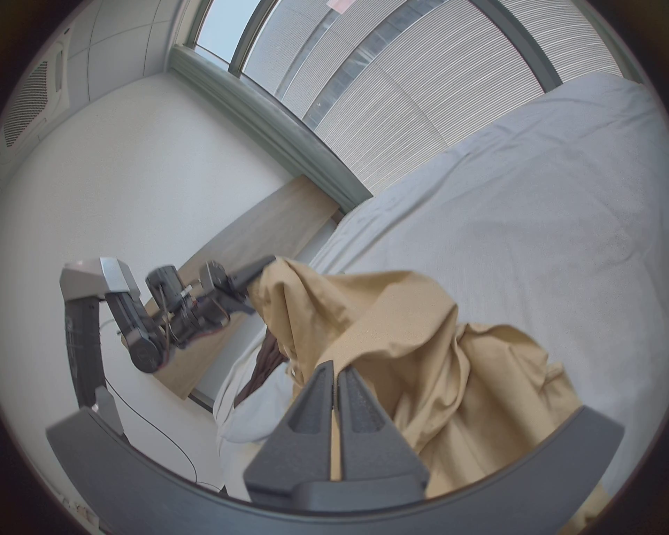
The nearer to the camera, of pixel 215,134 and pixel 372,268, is pixel 372,268.
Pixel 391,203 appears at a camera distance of 723 mm.
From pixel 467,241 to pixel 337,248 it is 624 mm.
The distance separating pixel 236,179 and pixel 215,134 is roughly 482 mm.
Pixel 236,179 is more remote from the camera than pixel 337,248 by 198 mm.
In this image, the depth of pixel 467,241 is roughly 252 mm.
